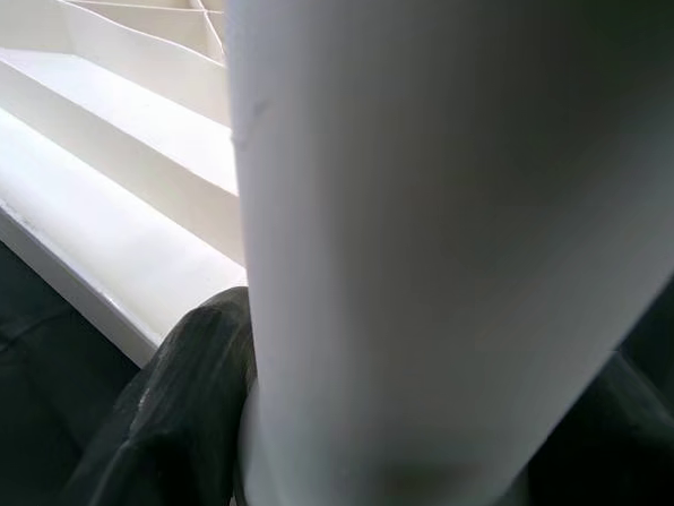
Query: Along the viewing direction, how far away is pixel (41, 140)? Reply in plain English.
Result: In this image, the depth of pixel (41, 140) is roughly 20.2 cm.
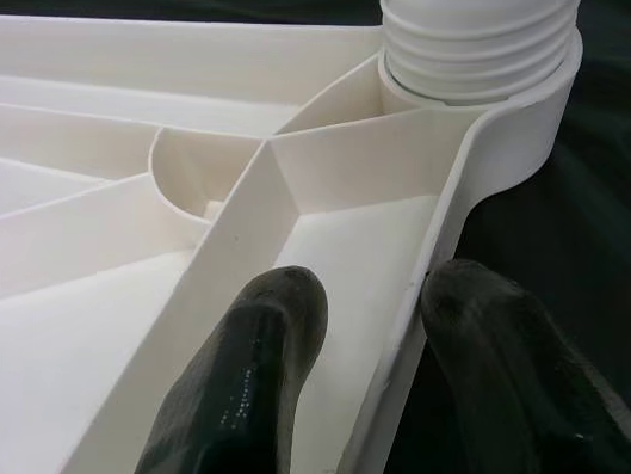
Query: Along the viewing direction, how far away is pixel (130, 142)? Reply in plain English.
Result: In this image, the depth of pixel (130, 142) is roughly 18.7 cm.
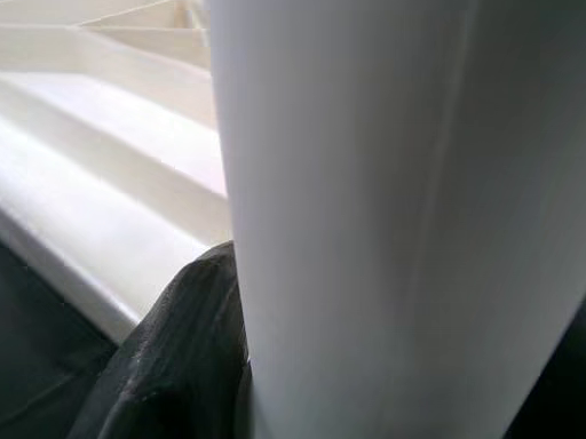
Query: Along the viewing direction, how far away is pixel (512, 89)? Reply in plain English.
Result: In this image, the depth of pixel (512, 89) is roughly 4.2 cm.
